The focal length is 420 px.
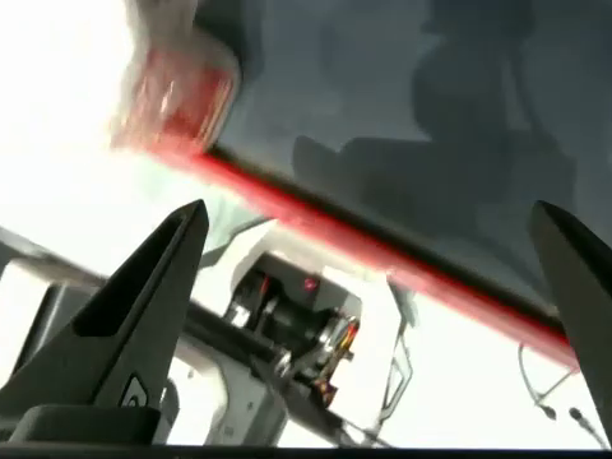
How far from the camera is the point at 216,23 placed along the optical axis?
0.200m

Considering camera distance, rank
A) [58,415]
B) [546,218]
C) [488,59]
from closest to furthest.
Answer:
[58,415], [546,218], [488,59]

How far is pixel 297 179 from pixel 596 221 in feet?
0.427

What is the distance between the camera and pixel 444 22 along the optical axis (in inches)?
6.69

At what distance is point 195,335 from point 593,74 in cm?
36.7

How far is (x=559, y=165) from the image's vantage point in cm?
16.5

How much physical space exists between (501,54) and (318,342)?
2.752 feet

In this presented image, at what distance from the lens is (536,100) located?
0.540ft

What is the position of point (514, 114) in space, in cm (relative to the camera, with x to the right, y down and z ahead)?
(8.7, -4.8, 16.8)

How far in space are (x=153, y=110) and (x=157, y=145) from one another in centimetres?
2.2

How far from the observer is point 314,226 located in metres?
0.202

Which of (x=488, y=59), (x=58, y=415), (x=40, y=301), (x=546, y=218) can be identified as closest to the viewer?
(x=58, y=415)

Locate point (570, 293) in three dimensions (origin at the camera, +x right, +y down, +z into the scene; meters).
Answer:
(0.065, 0.016, 0.098)

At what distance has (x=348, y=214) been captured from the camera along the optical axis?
0.641 ft

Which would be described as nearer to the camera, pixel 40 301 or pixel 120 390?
pixel 120 390

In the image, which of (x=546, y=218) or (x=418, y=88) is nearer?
(x=546, y=218)

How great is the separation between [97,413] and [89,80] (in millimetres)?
105

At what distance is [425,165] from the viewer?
0.181 meters

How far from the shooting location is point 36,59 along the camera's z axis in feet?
0.435

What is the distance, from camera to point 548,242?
0.108m

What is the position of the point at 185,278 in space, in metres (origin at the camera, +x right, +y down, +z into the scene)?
(-0.031, 0.013, 0.110)

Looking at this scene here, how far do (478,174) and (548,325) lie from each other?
7.5 cm

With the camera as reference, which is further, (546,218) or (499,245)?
(499,245)
